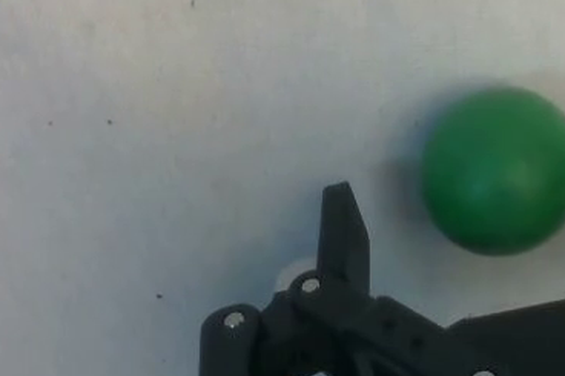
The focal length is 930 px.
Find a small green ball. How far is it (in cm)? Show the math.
Pixel: (501, 171)
Opposite edges: (463, 245), (538, 96)
Apparent size = √((538 − 463)² + (245 − 96)²) = 167 px
Real size ≈ 4.1 cm
Depth = focal length × real size / apparent size = 930 × 4.1 / 167 = 22.8 cm
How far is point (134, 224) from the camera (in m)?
0.268
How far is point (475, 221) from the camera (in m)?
0.227
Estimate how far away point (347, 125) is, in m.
0.251
